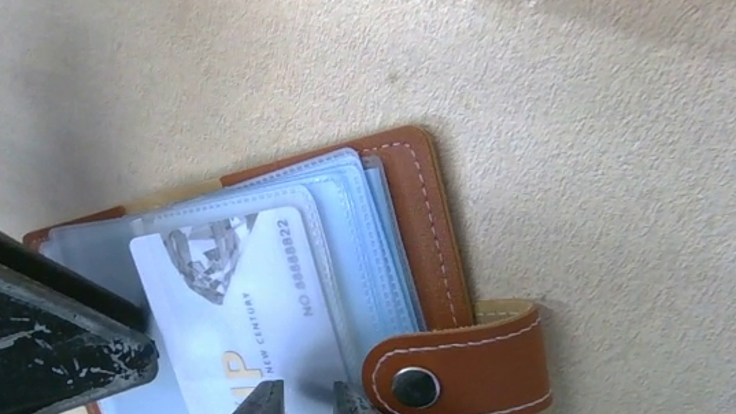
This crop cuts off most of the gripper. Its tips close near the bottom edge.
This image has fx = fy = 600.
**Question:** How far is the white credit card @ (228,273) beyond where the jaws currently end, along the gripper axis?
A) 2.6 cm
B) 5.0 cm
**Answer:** A) 2.6 cm

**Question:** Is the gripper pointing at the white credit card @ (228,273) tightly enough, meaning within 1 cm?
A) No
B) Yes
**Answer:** A) No

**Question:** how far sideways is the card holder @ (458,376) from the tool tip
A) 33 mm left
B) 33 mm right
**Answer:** B) 33 mm right

